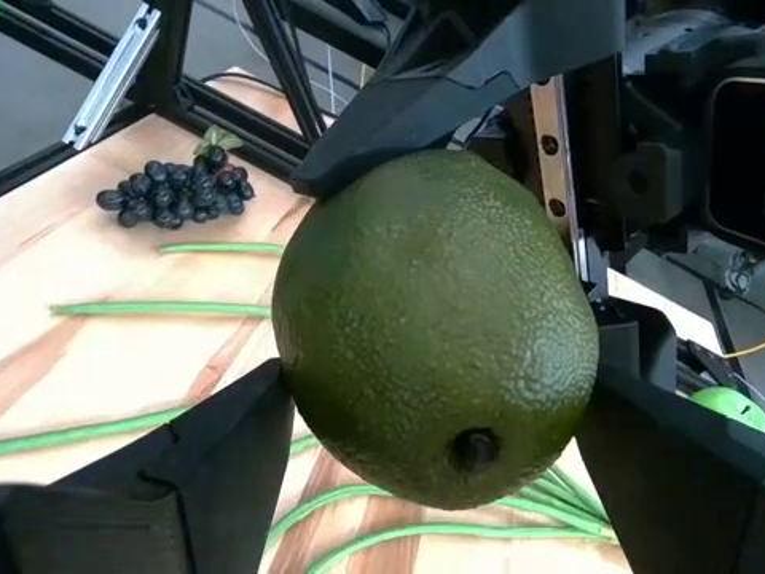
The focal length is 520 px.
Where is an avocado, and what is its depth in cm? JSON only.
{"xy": [434, 321], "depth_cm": 7.6}
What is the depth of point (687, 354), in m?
0.622
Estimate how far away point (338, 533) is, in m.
0.331
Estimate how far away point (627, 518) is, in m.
0.083
